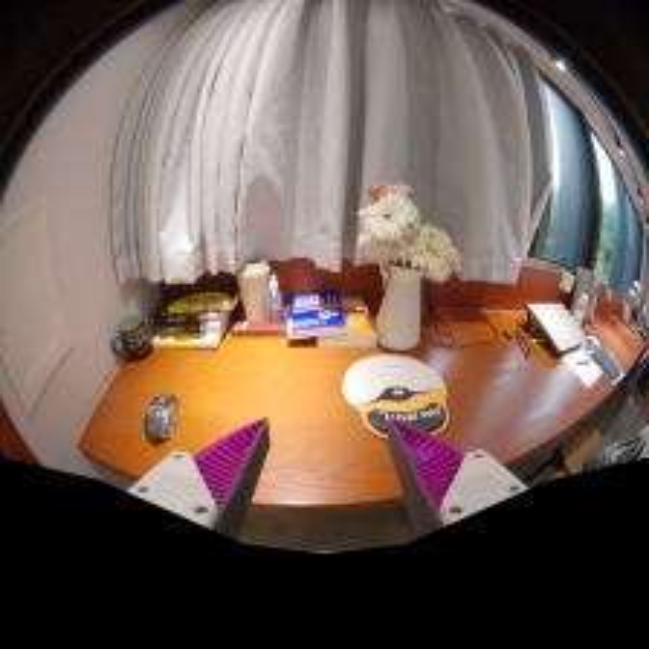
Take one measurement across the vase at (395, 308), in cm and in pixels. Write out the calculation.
Actual span ≈ 10.2 cm
Edges: (380, 308), (421, 308)
Span in the image = 421 − 380 = 41 px
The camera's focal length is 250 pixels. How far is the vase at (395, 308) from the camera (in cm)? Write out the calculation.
Distance from the camera = focal length × actual span ÷ span in the image = 250 × 10.2 ÷ 41 = 62.2 cm
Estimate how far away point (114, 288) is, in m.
0.500
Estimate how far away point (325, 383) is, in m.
0.529
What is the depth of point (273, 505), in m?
0.300
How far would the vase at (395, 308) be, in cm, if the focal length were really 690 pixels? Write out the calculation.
Distance from the camera = focal length × actual span ÷ span in the image = 690 × 10.2 ÷ 41 = 171.7 cm
